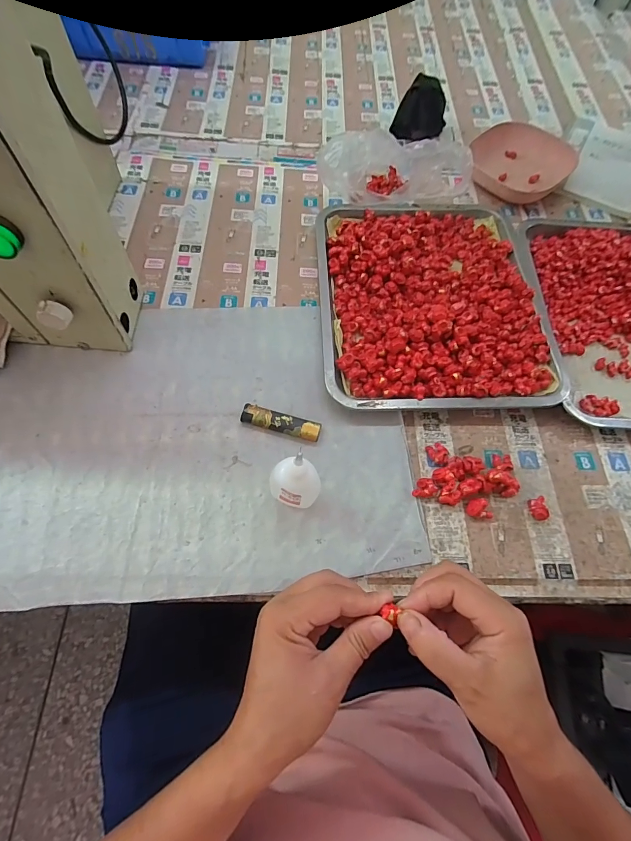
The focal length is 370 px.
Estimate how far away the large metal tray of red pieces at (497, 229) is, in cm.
44.4
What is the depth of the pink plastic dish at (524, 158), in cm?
55.4
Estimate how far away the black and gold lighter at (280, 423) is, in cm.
37.5
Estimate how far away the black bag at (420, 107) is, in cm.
58.1
